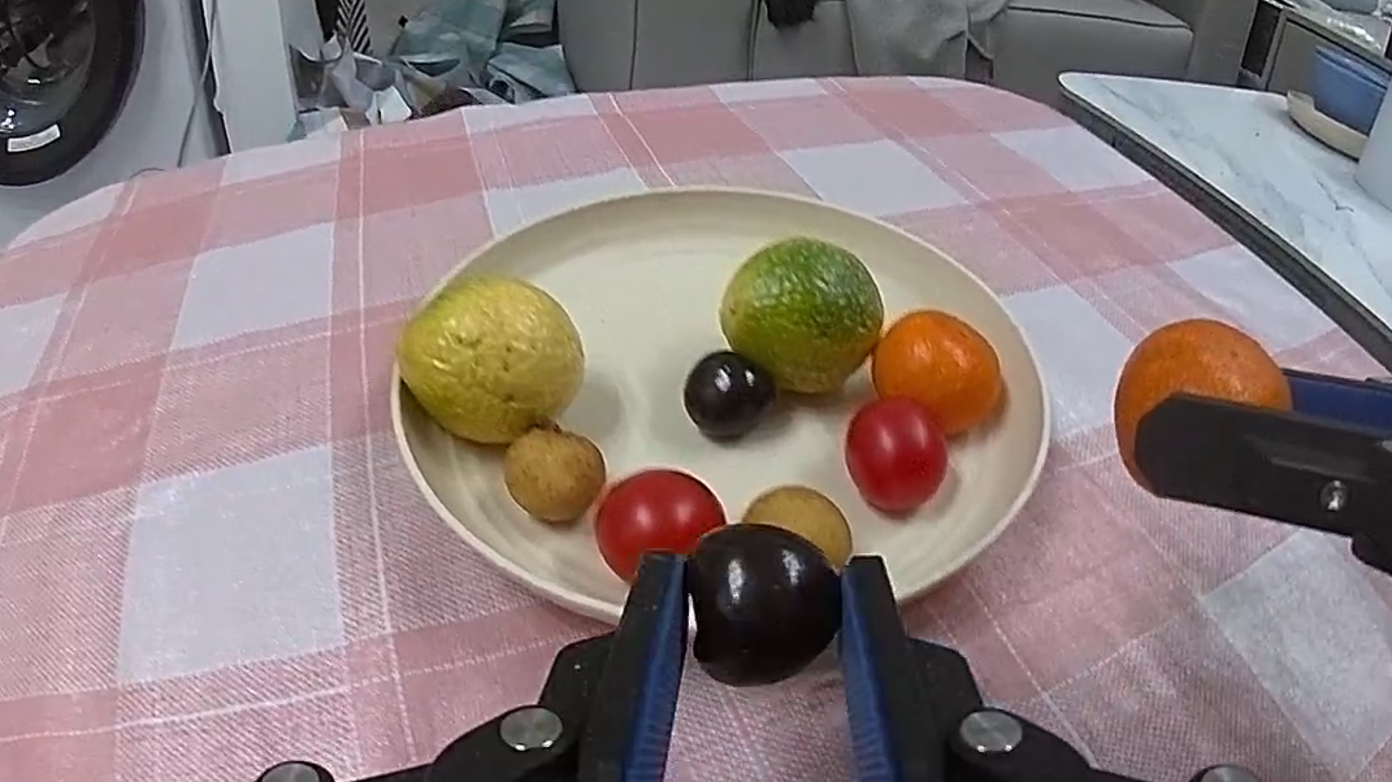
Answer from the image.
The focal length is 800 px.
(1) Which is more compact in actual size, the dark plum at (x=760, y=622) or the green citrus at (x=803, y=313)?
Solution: dark plum
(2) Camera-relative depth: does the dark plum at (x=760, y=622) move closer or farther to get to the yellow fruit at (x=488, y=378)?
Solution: farther
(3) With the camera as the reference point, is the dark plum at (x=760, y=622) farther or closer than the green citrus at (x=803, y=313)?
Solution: closer
